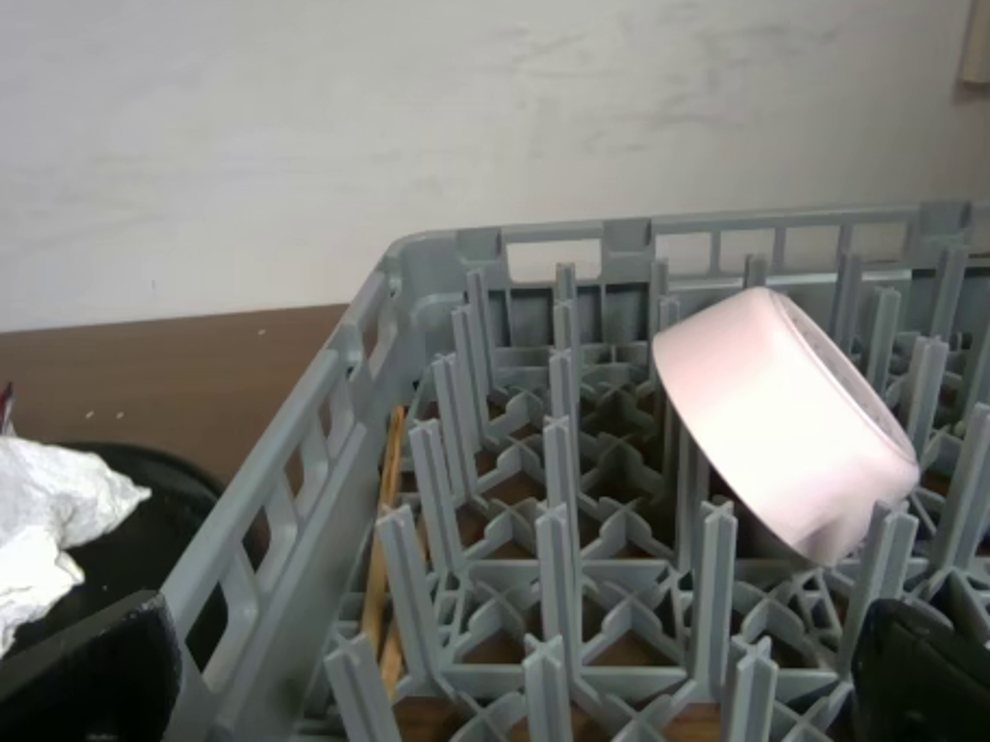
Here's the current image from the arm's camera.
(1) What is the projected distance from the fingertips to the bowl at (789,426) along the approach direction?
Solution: Looks like 15.4 cm.
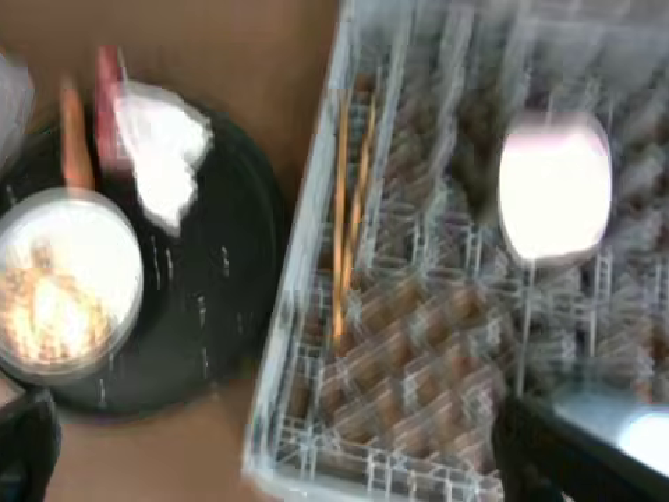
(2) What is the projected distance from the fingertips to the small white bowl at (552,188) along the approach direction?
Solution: Looks like 26.7 cm.
